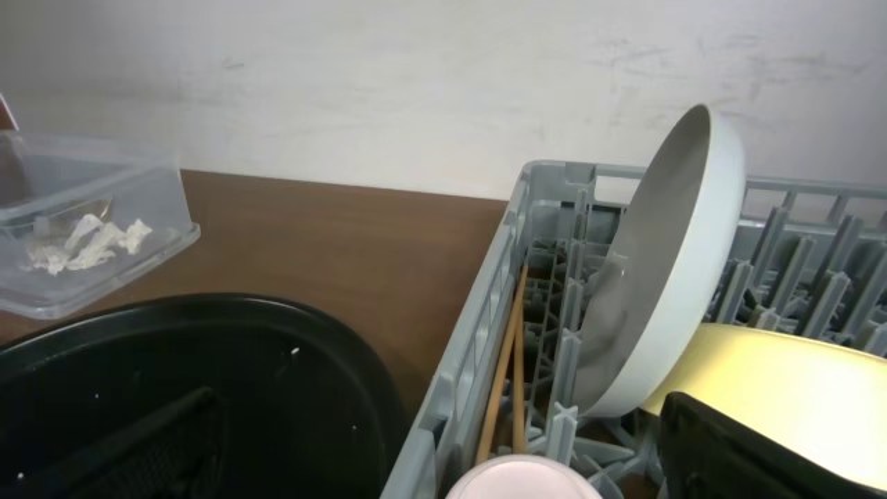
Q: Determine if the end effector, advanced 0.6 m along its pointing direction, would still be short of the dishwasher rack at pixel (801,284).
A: nope
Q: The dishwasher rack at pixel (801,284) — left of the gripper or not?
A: nope
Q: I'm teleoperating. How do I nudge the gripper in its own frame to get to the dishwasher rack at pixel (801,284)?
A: 0.305 m right, 0.114 m down, 0.261 m forward
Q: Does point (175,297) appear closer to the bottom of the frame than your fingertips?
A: nope
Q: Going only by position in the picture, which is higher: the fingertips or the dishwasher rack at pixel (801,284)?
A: the dishwasher rack at pixel (801,284)
